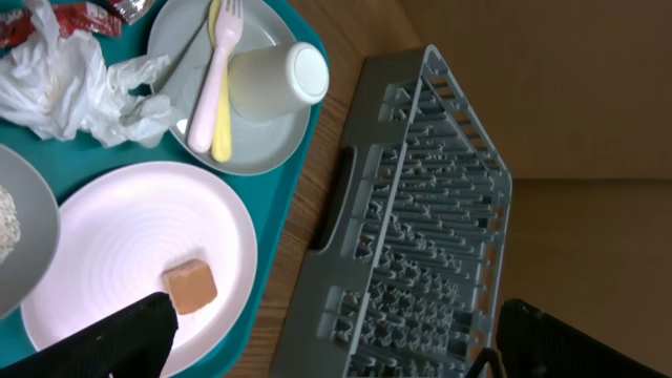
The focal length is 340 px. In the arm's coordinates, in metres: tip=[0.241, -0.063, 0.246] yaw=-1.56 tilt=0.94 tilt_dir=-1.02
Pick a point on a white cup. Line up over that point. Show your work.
White cup: at (278, 74)
Spot straight below the gripper: (82, 226)
Error right in the picture ≈ 0.129 m
Error up in the picture ≈ 0.133 m
Picture right, in the arm's axes = (cos(yaw), sin(yaw)) = (cos(-1.56), sin(-1.56)) = (0.011, -1.000)
Picture up, in the arm's axes = (-sin(yaw), cos(yaw)) = (1.000, 0.011)
Move = error right * picture right + error up * picture up = 0.129 * (0.011, -1.000) + 0.133 * (1.000, 0.011) = (0.134, -0.128) m
Target = tip + move = (0.241, -0.063) + (0.134, -0.128) = (0.375, -0.191) m
Length of the move = sqrt(0.134^2 + (-0.128)^2) = 0.185 m
Already lined up (within 0.02 m)? 0.185 >= 0.02, so no
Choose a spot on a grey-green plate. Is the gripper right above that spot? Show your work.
Grey-green plate: at (24, 267)
Spot straight below the gripper: (82, 226)
Error right in the picture ≈ -0.036 m
Error up in the picture ≈ -0.020 m
Picture right, in the arm's axes = (cos(yaw), sin(yaw)) = (cos(-1.56), sin(-1.56)) = (0.011, -1.000)
Picture up, in the arm's axes = (-sin(yaw), cos(yaw)) = (1.000, 0.011)
Move = error right * picture right + error up * picture up = -0.036 * (0.011, -1.000) + (-0.020) * (1.000, 0.011) = (-0.020, 0.036) m
Target = tip + move = (0.241, -0.063) + (-0.020, 0.036) = (0.221, -0.027) m
Length of the move = sqrt((-0.020)^2 + 0.036^2) = 0.041 m
Lined up (within 0.02 m)? 0.041 >= 0.02, so no
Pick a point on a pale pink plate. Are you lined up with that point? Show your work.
Pale pink plate: at (158, 215)
Spot straight below the gripper: (82, 226)
Error right in the picture ≈ 0.056 m
Error up in the picture ≈ 0.004 m
Picture right, in the arm's axes = (cos(yaw), sin(yaw)) = (cos(-1.56), sin(-1.56)) = (0.011, -1.000)
Picture up, in the arm's axes = (-sin(yaw), cos(yaw)) = (1.000, 0.011)
Move = error right * picture right + error up * picture up = 0.056 * (0.011, -1.000) + 0.004 * (1.000, 0.011) = (0.005, -0.056) m
Target = tip + move = (0.241, -0.063) + (0.005, -0.056) = (0.246, -0.119) m
Length of the move = sqrt(0.005^2 + (-0.056)^2) = 0.056 m
Lined up (within 0.02 m)? 0.056 >= 0.02, so no
